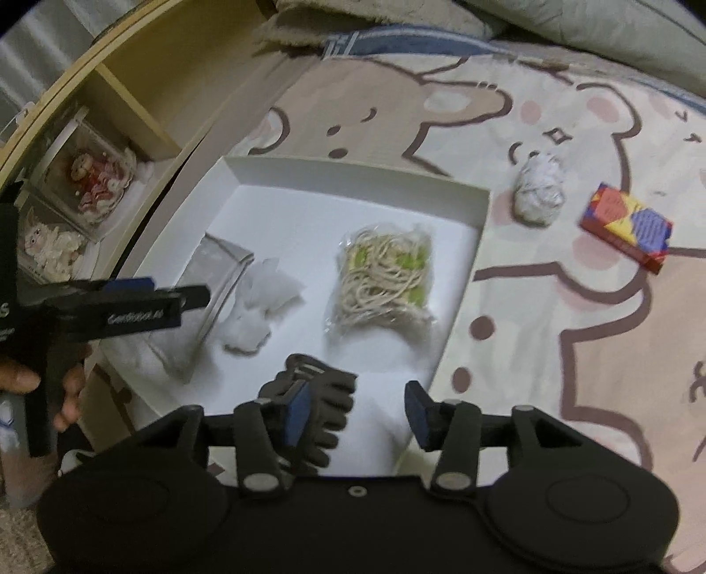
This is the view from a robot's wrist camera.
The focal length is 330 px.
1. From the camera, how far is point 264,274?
~27.4 centimeters
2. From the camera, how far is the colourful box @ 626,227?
~21.6 centimeters
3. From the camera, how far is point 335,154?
~37.9 centimeters
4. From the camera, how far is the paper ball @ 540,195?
~24.4 centimeters
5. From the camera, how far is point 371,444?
~22.4 centimeters
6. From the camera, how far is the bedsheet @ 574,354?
~20.8 centimeters
